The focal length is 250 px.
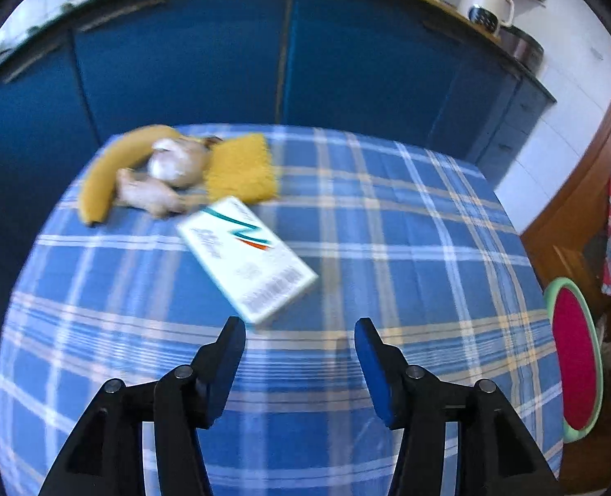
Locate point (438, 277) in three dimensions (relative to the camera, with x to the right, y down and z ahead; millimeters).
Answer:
(107, 23, 183)

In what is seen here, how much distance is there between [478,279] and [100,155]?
461 mm

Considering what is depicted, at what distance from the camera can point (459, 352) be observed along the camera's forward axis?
0.487 feet

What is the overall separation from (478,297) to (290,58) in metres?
0.48

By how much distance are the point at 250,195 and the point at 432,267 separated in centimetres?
15.8

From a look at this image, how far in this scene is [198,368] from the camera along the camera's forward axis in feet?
0.24

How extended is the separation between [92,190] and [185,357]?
17.1 cm

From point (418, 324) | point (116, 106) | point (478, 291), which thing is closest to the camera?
point (418, 324)

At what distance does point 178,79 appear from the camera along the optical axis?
0.34 m

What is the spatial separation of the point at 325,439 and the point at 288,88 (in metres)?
0.53

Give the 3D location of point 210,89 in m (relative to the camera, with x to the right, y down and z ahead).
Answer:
(-0.174, -0.295, 0.380)

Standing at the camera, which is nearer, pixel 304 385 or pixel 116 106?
pixel 304 385

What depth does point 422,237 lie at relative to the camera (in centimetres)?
20.5

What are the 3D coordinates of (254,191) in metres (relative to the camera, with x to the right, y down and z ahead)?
(-0.040, -0.045, 0.195)

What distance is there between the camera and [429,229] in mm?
212

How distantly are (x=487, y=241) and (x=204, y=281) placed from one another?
0.877ft

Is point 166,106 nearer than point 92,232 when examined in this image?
No

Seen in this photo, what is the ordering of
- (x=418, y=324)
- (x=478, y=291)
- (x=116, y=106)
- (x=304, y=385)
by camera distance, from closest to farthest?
(x=304, y=385), (x=418, y=324), (x=478, y=291), (x=116, y=106)

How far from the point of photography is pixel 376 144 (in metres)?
0.29

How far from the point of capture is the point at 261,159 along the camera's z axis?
21.3 cm

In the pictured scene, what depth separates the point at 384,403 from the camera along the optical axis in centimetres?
6.8

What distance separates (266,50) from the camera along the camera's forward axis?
0.35 m

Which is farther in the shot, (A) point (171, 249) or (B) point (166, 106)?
(B) point (166, 106)
